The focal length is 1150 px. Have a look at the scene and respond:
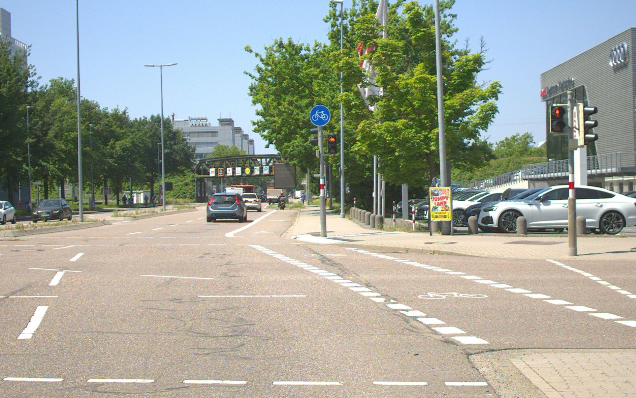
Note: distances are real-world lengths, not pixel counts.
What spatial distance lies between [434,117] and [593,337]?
25807 mm

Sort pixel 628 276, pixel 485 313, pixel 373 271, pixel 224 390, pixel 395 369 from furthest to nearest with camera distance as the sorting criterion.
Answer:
pixel 373 271
pixel 628 276
pixel 485 313
pixel 395 369
pixel 224 390

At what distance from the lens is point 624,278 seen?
17.4m

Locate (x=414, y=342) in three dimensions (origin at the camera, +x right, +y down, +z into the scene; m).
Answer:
(0.90, 1.33, 10.83)

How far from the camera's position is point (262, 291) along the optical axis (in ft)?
51.7

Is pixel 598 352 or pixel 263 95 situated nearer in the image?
pixel 598 352

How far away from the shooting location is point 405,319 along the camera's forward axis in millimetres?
12488

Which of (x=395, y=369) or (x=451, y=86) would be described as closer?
(x=395, y=369)

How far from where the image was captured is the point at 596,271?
61.7 feet

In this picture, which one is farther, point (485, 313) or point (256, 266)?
point (256, 266)

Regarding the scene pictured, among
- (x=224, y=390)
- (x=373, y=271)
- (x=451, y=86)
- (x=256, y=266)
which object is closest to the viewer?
(x=224, y=390)

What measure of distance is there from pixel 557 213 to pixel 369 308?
19764 millimetres

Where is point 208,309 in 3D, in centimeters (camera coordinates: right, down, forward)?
(-129, 129, 1356)

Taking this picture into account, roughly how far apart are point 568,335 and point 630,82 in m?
70.6

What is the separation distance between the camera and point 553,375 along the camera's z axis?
8.94 m

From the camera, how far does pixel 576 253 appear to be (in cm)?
2378

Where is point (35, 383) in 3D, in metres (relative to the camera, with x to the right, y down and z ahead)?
(-2.10, 1.36, 8.59)

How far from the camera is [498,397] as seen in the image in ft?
26.5

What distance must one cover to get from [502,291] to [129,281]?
18.7 feet

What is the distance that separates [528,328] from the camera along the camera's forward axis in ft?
38.6

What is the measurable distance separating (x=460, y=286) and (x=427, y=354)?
621 cm

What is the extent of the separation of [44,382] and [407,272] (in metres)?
10.7

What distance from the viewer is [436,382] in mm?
8664
